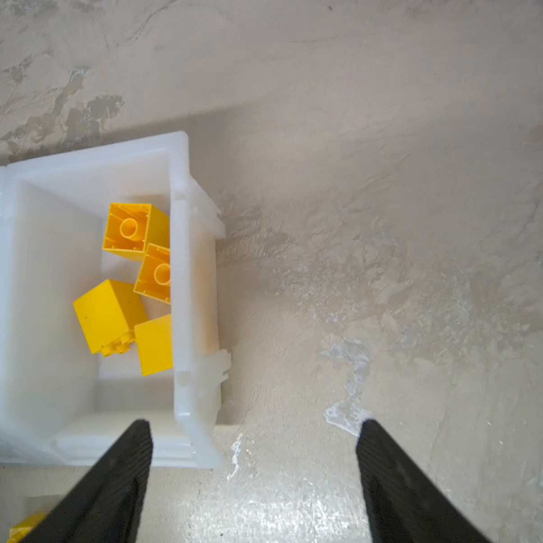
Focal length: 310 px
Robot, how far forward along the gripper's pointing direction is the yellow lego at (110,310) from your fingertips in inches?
4.5 in
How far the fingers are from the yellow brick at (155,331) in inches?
5.0 in
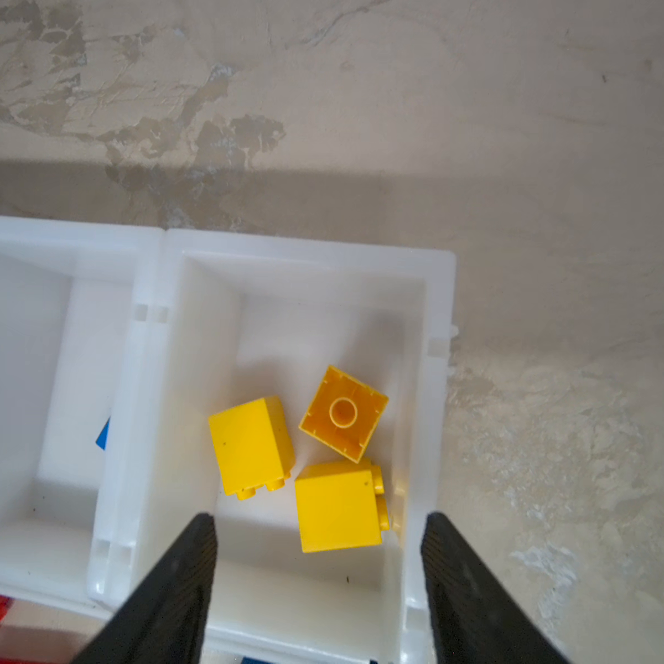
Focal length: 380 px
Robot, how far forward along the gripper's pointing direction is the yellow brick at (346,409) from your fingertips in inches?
3.2 in
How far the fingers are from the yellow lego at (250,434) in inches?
4.0 in
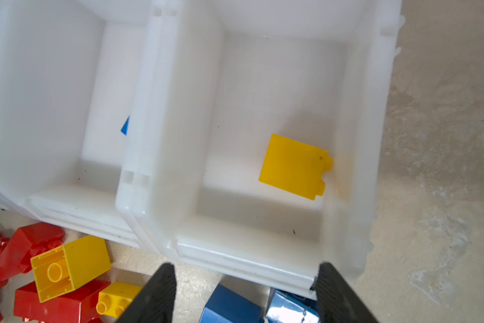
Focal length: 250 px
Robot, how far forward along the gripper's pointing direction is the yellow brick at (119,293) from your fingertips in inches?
2.7 in
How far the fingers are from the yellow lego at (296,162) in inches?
3.4 in
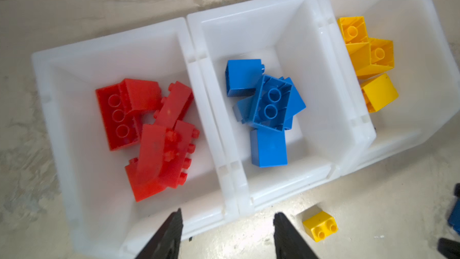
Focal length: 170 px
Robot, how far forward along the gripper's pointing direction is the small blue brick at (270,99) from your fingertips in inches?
3.9 in
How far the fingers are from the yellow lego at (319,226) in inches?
6.3 in
